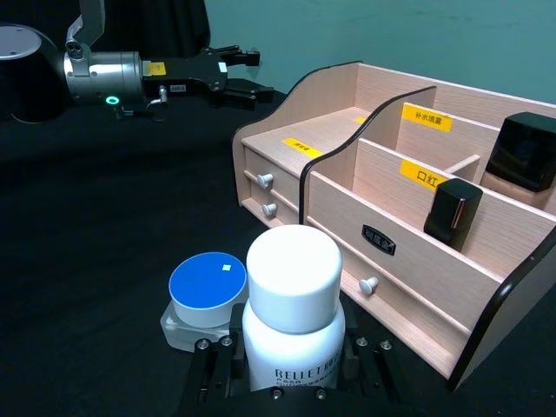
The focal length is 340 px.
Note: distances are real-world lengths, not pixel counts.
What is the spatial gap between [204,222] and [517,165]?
291 millimetres

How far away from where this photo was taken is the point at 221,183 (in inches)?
17.81

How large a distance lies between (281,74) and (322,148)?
508 millimetres

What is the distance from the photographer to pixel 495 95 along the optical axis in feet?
0.994

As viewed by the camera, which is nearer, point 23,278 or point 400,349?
point 400,349

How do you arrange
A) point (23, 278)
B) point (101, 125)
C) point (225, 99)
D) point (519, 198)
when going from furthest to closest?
point (101, 125) → point (225, 99) → point (23, 278) → point (519, 198)

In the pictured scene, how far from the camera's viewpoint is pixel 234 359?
0.133 m

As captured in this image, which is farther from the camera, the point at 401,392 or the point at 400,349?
the point at 400,349

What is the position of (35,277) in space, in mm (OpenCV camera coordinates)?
(-227, 65, 320)

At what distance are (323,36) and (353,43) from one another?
7.6cm

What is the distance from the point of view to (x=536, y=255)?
0.181m

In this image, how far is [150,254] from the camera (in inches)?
13.50

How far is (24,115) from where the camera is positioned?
1.215 feet

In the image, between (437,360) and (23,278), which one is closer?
(437,360)

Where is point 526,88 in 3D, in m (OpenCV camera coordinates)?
(0.299, -0.144, 0.403)

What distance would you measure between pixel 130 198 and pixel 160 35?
2.315 feet

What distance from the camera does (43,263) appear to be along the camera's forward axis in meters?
0.335

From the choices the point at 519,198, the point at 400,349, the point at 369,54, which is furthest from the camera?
the point at 369,54

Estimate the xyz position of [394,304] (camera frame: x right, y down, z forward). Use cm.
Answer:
(9.3, 7.5, 26.6)

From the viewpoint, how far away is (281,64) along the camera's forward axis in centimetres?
76.8

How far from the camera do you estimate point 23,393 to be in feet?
0.761

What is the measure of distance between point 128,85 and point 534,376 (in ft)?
1.452

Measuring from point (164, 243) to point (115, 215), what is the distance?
9.0 centimetres
